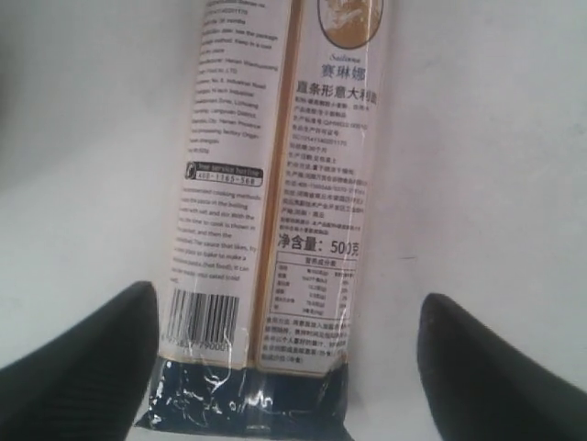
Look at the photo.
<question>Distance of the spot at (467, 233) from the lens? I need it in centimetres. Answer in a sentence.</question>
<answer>Measured from the camera, the spot at (467, 233) is 22.7 cm away.</answer>
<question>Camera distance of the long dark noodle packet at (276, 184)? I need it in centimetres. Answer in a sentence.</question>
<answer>The long dark noodle packet at (276, 184) lies at roughly 19.8 cm from the camera.</answer>
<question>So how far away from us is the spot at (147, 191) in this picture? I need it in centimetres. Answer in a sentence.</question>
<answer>The camera sees the spot at (147, 191) at a depth of 23.1 cm.</answer>
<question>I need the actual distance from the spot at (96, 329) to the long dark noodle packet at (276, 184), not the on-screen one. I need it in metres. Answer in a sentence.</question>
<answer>The actual distance between the spot at (96, 329) and the long dark noodle packet at (276, 184) is close to 0.117 m.</answer>
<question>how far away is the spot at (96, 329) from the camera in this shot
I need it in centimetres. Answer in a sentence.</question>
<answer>Seen from the camera, the spot at (96, 329) lies at a depth of 9.0 cm.</answer>
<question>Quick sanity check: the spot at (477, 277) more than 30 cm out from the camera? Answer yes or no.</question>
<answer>no</answer>
